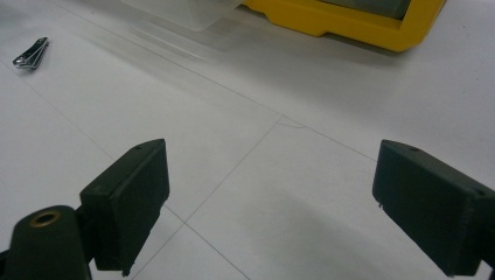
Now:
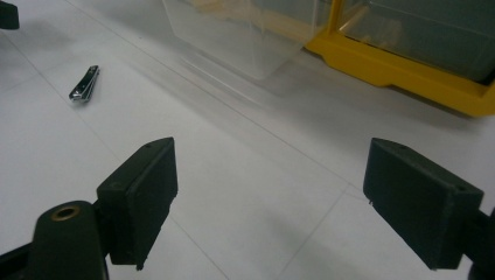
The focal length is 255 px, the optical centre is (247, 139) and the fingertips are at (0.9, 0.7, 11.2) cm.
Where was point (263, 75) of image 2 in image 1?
[200, 25]
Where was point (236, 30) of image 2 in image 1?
out of view
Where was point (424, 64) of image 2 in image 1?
[353, 9]
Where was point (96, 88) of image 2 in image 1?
[45, 57]
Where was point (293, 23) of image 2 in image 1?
out of view
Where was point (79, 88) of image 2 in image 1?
[25, 55]
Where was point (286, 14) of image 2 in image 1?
out of view
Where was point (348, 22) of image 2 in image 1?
out of view
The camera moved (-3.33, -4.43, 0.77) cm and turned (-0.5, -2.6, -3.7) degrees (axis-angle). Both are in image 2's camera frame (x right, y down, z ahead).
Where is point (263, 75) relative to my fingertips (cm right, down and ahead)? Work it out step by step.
In image 1: (200, 25)
Lens distortion: small
Without the rotation = (200, 25) rotated by (0.5, 2.6, 3.7) degrees = (219, 21)
Parallax in y = 21 - 75 = -54 px
Pixels from centre = 21 - 139 = -118 px
Depth = (focal length × move down - pixels from centre × move ahead) / parallax = (255 × (-4.43) - (-118) × 0.77) / (-54) = (-1129.65 - (-90.86)) / (-54) = -1038.79 / (-54) = 19.2 cm
Right of the camera = (x - centre x) × depth / focal length = (263 - 247) × 19.2 / 255 = 1.2 cm
Down from the camera = (y - centre y) × depth / focal length = (75 - 139) × 19.2 / 255 = -4.8 cm
From the fingertips = (right, down, depth) - fingertips = (1.2, -4.8, 19.2) - (0.9, 0.7, 11.2) = (0.3, -5.5, 8.0) cm
Is that point where the fingertips would close? no
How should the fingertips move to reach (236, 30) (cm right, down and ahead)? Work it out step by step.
In image 1: out of view, so can't triangulate
Depth by eye ≈ 17.8 cm
Right of the camera = (x - centre x) × depth / focal length = (236 - 247) × 17.8 / 255 = -0.8 cm
Down from the camera = (y - centre y) × depth / focal length = (30 - 139) × 17.8 / 255 = -7.6 cm
From the fingertips = (right, down, depth) - fingertips = (-0.8, -7.6, 17.8) - (0.9, 0.7, 11.2) = (-1.7, -8.3, 6.6) cm
Is that point where the fingertips would close? no
